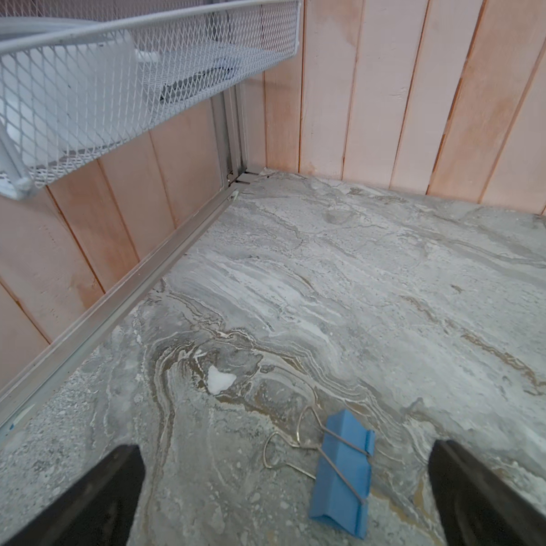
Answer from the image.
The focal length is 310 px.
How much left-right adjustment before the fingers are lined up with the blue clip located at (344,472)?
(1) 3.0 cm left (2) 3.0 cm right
2
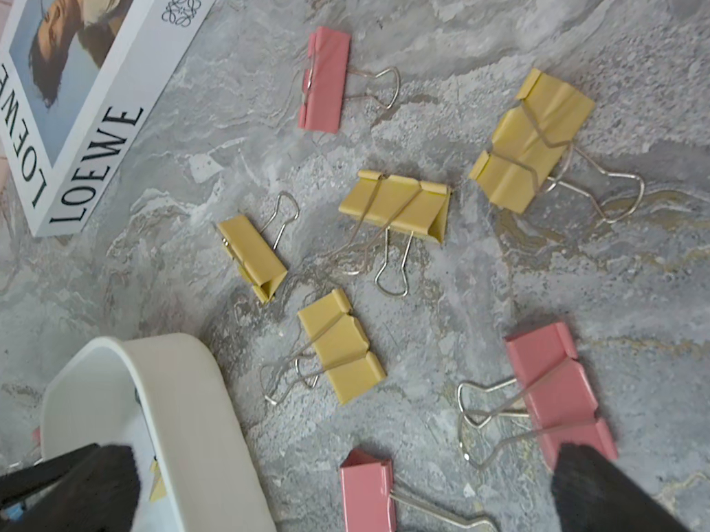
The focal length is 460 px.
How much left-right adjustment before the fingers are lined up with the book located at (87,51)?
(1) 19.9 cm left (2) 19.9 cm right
1
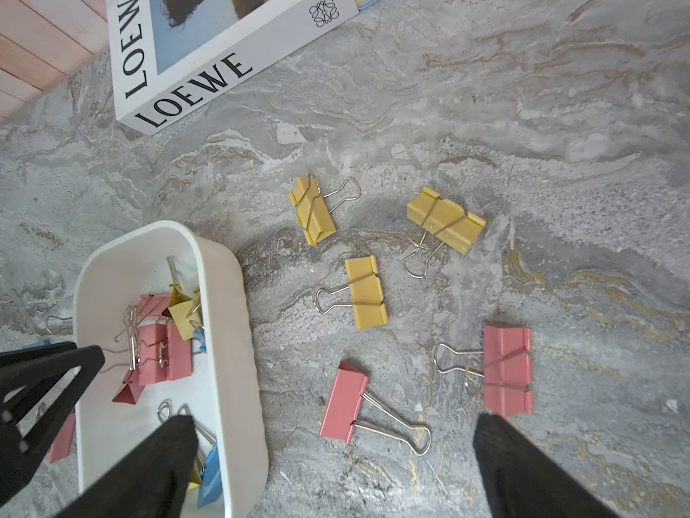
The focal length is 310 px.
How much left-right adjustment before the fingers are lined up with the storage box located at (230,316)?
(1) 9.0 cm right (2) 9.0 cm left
2
